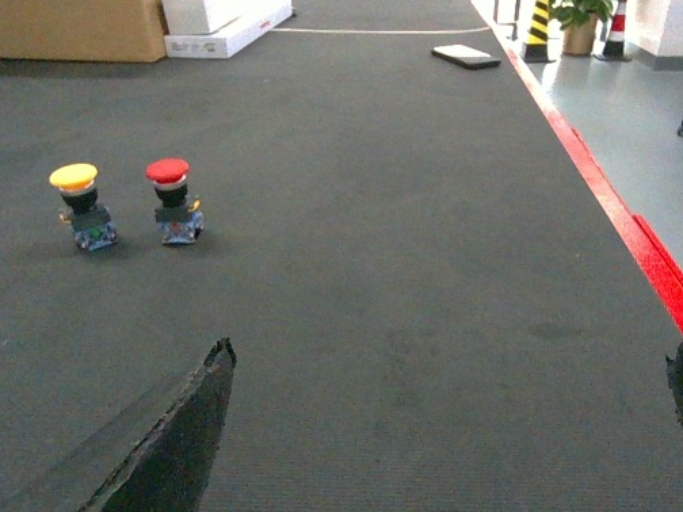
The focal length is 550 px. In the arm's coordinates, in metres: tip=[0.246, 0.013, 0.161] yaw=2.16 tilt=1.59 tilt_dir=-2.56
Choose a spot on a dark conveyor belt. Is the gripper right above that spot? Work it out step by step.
Dark conveyor belt: pixel (445, 323)
Going straight down, the gripper lands: below the picture
Gap right in the picture ≈ 0.025 m
Gap up in the picture ≈ 0.268 m
Picture right, in the arm's axes = (cos(yaw), sin(yaw)) = (cos(2.16), sin(2.16)) = (-0.556, 0.831)
Picture up, in the arm's axes = (-sin(yaw), cos(yaw)) = (-0.831, -0.556)
Move = gap right * picture right + gap up * picture up = 0.025 * (-0.556, 0.831) + 0.268 * (-0.831, -0.556) = (-0.237, -0.128) m
Target = tip + move = (0.246, 0.013) + (-0.237, -0.128) = (0.009, -0.115) m
Distance to move = sqrt((-0.237)^2 + (-0.128)^2) = 0.269 m
Lined up (within 0.02 m)? 0.269 >= 0.02, so no
